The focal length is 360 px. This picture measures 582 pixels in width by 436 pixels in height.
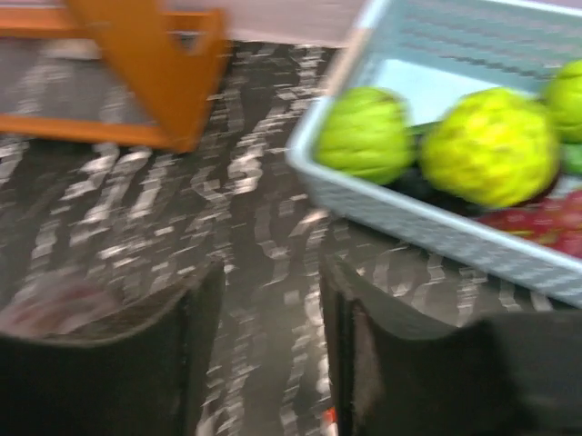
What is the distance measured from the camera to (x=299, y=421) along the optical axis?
10.68 inches

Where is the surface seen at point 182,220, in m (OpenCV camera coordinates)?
(-0.107, -0.001, 0.351)

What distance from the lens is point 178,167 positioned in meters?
0.38

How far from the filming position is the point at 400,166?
24.8 cm

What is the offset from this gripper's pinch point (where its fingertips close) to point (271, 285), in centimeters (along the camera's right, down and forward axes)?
(-1.0, 4.0, 16.5)

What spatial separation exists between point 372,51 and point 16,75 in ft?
1.49

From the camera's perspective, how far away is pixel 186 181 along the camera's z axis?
1.206 ft

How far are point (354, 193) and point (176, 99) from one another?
201 mm

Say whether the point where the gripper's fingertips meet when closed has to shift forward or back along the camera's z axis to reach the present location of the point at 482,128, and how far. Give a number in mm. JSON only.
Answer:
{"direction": "forward", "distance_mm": 55}

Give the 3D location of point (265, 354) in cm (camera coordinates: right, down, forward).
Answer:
(-2.1, 11.0, 29.3)

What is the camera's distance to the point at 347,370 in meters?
0.09

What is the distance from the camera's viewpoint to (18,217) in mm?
379

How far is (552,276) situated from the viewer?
24.1 cm

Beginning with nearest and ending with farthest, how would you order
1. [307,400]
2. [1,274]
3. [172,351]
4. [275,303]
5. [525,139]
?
1. [172,351]
2. [525,139]
3. [307,400]
4. [275,303]
5. [1,274]

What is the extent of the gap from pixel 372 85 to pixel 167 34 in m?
0.20

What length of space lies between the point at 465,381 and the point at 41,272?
16.24 inches

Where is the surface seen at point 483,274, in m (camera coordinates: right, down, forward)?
(0.158, 0.044, 0.294)

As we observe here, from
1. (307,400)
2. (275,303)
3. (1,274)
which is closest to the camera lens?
(307,400)

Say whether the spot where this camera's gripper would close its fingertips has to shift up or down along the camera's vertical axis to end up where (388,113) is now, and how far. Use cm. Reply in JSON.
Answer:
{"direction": "up", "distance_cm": 8.9}

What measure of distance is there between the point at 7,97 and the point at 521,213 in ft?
1.93

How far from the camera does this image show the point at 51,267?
351 millimetres

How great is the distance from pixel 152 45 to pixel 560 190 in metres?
0.37

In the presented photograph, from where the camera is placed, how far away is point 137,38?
27.9cm

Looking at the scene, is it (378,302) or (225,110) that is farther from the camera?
(225,110)

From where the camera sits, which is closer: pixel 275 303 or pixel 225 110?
pixel 275 303

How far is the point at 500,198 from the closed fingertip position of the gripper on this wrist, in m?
0.15

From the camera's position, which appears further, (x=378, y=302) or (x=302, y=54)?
(x=302, y=54)
